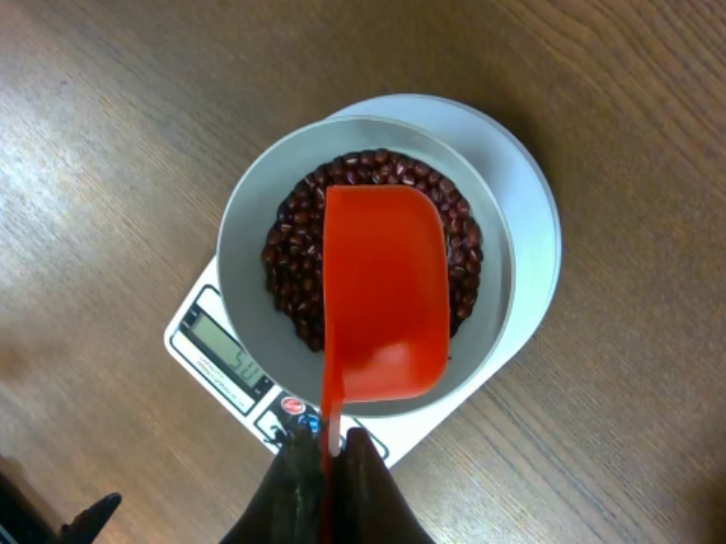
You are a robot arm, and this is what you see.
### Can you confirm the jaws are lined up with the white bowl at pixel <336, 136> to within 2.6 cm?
No

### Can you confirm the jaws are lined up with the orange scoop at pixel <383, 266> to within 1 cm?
No

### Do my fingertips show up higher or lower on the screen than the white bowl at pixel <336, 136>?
Lower

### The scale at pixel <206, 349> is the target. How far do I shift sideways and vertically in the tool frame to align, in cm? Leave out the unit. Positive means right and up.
-8.1, -9.8

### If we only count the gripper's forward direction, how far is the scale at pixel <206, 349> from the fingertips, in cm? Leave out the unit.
18.1

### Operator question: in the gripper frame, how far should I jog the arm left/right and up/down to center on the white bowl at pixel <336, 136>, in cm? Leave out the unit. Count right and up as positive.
-0.1, 3.8

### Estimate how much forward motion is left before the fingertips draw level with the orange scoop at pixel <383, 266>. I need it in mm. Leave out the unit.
27

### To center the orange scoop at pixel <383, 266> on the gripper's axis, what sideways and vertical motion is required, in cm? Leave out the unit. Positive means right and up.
1.0, 2.7

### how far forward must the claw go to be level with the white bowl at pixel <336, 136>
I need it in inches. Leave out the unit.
5.1

